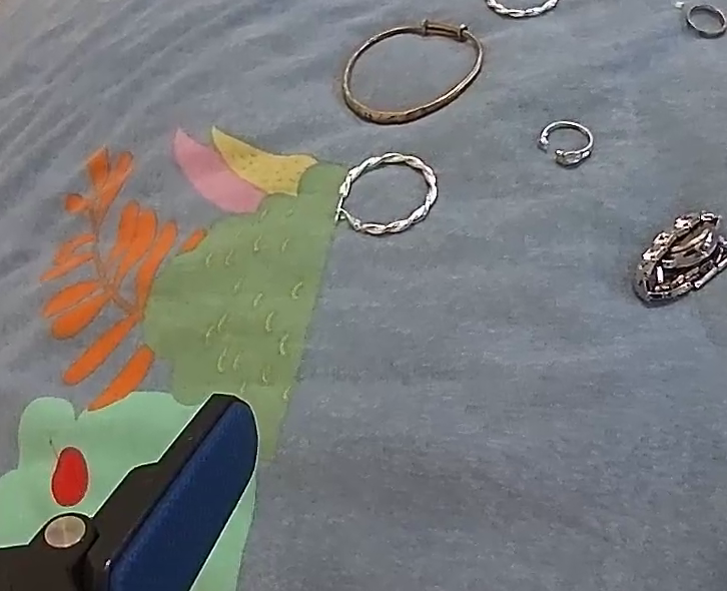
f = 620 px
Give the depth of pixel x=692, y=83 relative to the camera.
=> about 0.223 m
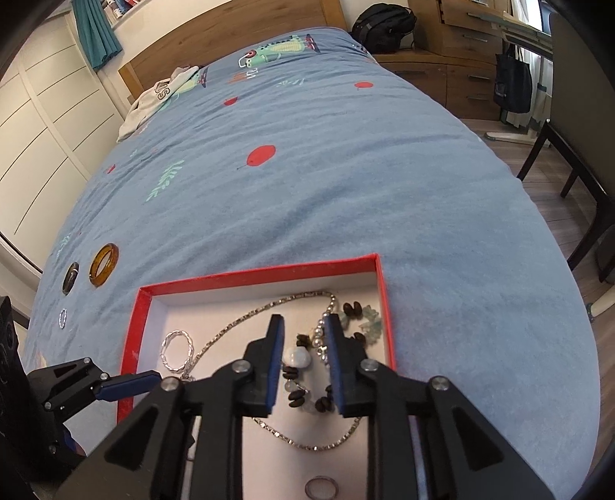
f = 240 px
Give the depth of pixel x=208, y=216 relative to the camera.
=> about 0.253 m
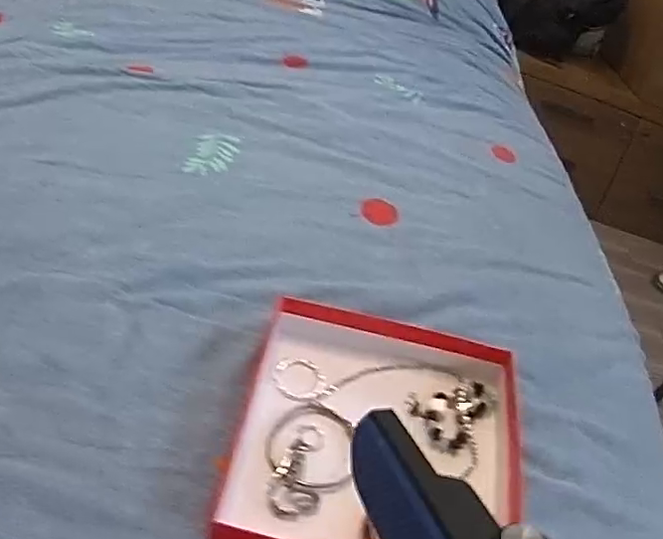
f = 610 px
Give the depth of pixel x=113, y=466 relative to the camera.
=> about 0.376 m
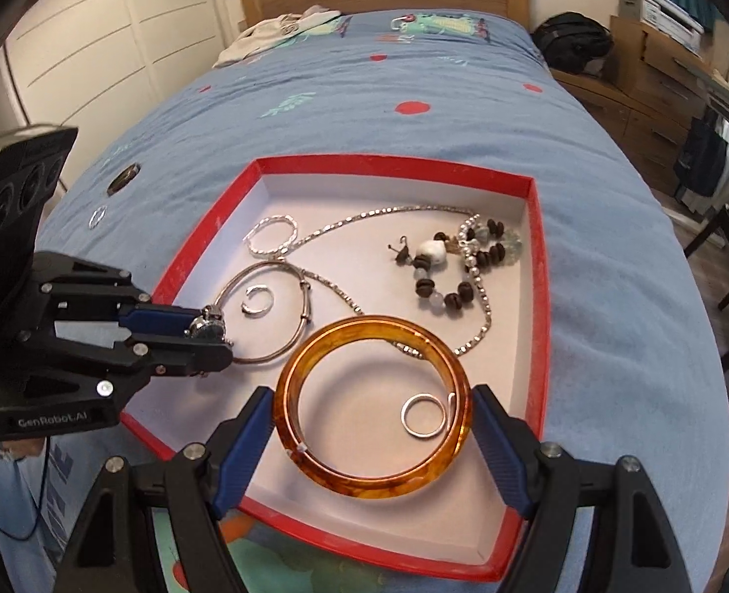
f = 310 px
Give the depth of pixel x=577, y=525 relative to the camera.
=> about 0.079 m
